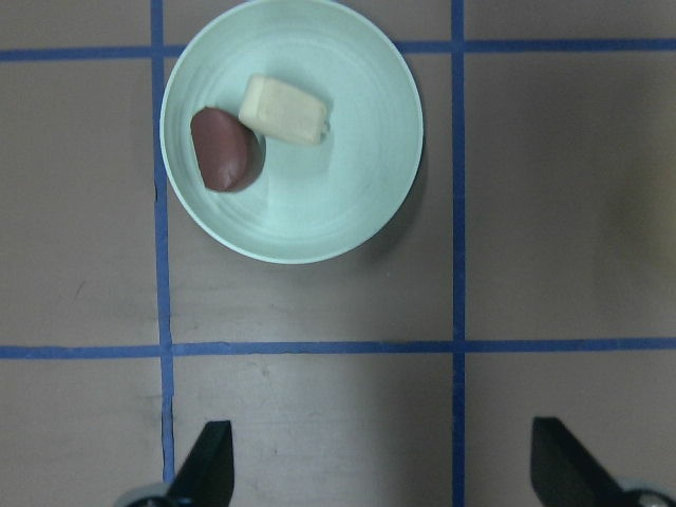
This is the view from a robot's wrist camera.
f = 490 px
Would the hand remain short of the round pale green plate at 349,200 following a 400 mm forward move along its axis? (Y/N)
=> N.
Sideways, where's the round pale green plate at 349,200 compared to the fingertips? Give it in millimetres.
=> 6 mm to the left, roughly.
